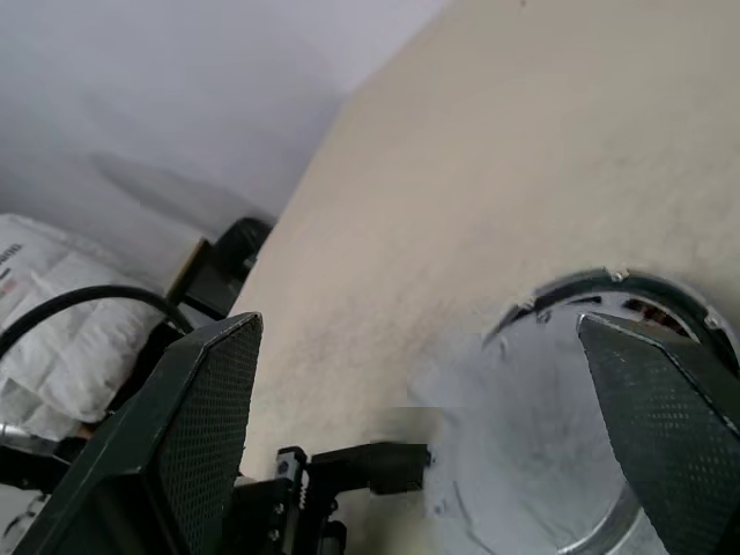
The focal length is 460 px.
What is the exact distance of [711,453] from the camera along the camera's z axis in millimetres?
63

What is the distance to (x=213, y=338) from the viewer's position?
0.079 metres

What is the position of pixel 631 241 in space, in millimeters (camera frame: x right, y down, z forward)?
(108, -15, 183)

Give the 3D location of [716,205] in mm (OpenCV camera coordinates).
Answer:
(126, -27, 162)

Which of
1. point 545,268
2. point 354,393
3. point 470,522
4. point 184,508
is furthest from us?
point 354,393

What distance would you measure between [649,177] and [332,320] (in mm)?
256

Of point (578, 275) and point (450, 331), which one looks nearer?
point (578, 275)

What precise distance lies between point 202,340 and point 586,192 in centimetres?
20.3

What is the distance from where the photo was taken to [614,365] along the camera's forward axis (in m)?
0.088

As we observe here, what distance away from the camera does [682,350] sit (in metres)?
0.073

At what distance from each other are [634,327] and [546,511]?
0.064 m

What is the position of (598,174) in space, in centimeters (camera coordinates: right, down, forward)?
(11.3, -5.1, 22.0)

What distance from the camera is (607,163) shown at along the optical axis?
0.717 feet

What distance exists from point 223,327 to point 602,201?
0.615 ft

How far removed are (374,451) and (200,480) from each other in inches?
4.89

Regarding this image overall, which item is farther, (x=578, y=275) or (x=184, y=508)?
(x=578, y=275)

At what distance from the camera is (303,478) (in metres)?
0.185

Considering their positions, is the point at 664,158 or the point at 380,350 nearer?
the point at 664,158

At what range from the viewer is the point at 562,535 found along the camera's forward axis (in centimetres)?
11.4

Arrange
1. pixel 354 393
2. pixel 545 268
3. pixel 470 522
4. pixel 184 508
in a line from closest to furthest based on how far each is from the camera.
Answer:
pixel 184 508 < pixel 470 522 < pixel 545 268 < pixel 354 393

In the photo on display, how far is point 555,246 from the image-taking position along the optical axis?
0.710 ft

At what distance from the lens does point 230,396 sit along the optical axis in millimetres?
82

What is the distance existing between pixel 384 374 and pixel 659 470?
0.216 meters
